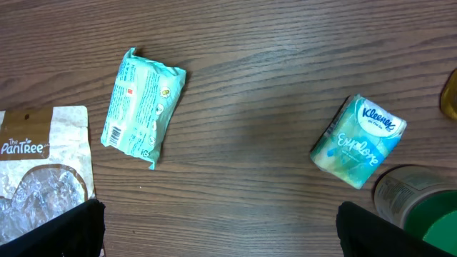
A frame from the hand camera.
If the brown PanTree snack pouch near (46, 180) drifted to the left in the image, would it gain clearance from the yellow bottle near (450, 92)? yes
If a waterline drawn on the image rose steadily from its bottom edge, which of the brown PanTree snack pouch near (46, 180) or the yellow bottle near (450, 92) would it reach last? the yellow bottle
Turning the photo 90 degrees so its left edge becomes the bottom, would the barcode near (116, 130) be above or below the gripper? below
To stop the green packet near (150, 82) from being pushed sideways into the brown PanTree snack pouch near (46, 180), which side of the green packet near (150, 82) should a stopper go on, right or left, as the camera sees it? left
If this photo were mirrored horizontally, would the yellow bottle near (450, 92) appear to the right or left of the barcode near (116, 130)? left
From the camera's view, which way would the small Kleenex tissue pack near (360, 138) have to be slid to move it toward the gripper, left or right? left
